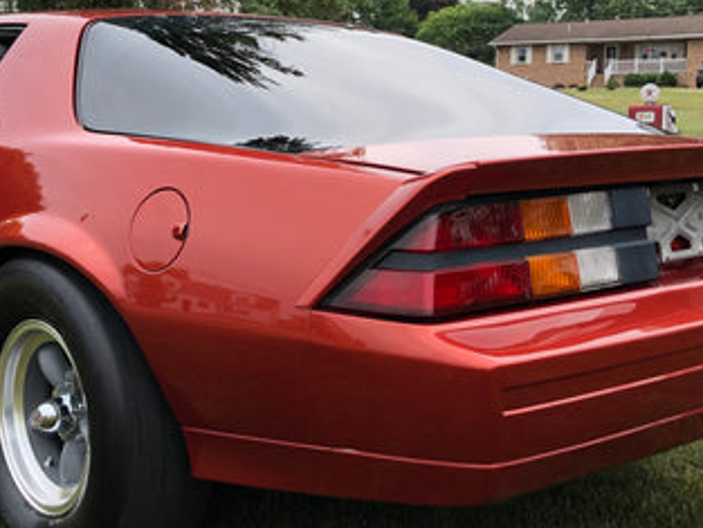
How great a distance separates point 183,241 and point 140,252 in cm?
11

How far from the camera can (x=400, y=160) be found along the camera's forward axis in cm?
204

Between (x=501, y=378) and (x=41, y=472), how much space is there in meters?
1.27

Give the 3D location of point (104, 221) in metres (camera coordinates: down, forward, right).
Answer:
(-0.09, 2.26, -0.53)

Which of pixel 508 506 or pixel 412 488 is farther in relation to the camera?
pixel 508 506

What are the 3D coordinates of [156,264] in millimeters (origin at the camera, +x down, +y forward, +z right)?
(0, 2138, -392)

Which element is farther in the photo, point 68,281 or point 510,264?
point 68,281

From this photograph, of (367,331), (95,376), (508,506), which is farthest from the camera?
(508,506)

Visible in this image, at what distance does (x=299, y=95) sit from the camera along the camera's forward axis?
2.55m

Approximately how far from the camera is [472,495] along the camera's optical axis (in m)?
1.90

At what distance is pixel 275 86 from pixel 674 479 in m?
1.59

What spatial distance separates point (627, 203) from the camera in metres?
2.18

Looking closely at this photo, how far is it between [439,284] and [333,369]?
0.24 m

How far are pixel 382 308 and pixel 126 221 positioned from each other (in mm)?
650

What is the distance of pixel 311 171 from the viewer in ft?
6.62

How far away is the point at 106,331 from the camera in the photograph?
2.22 metres

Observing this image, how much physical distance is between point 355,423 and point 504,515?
1.02 m

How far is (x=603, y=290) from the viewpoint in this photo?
211 cm

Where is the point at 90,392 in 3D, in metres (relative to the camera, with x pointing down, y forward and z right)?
(0.27, 2.22, -0.54)

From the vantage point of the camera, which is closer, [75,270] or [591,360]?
[591,360]

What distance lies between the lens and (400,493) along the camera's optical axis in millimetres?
1959

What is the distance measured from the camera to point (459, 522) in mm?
2734

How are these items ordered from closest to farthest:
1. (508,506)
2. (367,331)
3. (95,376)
(367,331)
(95,376)
(508,506)
